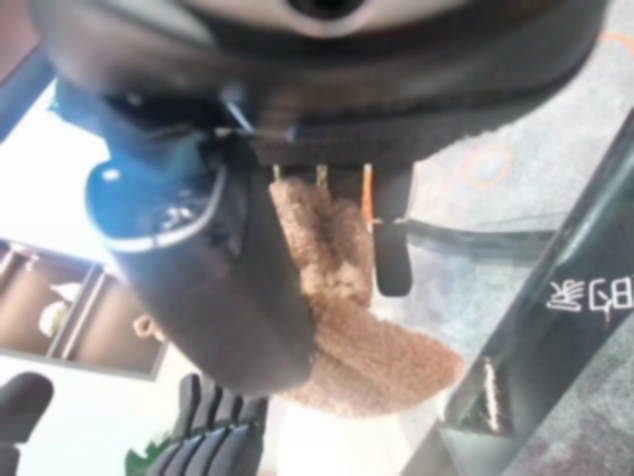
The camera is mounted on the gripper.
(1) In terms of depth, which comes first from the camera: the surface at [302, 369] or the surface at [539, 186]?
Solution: The surface at [302, 369].
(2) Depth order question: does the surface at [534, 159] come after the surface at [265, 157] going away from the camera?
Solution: Yes.
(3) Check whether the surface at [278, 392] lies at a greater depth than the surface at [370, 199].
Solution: No.
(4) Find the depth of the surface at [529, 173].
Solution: 30.1 cm.
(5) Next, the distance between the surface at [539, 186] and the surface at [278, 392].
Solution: 32.4 cm.
